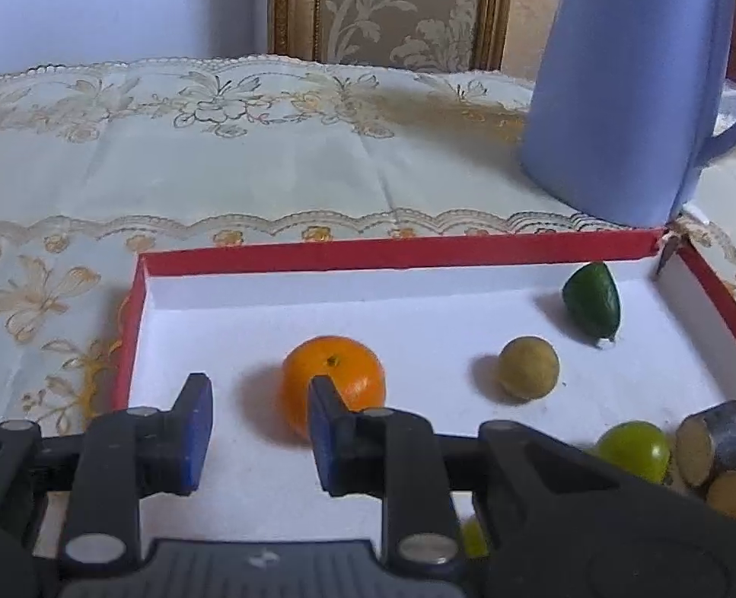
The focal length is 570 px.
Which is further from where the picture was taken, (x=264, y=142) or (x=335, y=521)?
(x=264, y=142)

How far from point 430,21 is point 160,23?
17.18 inches

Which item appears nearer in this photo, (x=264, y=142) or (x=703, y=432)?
(x=703, y=432)

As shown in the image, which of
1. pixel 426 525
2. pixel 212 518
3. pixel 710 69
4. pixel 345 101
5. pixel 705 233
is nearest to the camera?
pixel 426 525

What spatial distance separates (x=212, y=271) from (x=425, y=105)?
0.333 metres

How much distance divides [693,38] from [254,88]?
0.391 meters

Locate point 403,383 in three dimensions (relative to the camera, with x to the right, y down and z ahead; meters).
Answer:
(0.017, 0.039, 0.262)

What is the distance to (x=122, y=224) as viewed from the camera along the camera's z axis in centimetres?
32.5

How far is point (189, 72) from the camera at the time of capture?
527 mm

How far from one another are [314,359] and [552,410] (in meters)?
0.122

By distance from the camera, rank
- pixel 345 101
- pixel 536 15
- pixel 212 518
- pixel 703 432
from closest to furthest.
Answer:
pixel 212 518 < pixel 703 432 < pixel 345 101 < pixel 536 15

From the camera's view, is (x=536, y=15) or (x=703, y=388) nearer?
(x=703, y=388)

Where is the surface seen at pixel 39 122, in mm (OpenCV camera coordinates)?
(-282, -153, 417)

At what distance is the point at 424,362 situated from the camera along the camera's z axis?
27.3 centimetres

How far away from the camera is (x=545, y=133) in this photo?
0.414m

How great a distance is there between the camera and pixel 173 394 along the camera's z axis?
0.239 m

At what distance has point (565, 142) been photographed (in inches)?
15.68

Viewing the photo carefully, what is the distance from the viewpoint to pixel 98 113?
43.8 centimetres

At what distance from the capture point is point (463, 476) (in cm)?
10.2

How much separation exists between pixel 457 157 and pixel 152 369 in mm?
299

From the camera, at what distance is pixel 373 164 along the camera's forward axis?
1.370ft

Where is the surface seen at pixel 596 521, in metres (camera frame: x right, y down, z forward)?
(0.032, 0.030, 0.069)

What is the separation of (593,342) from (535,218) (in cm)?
12.5
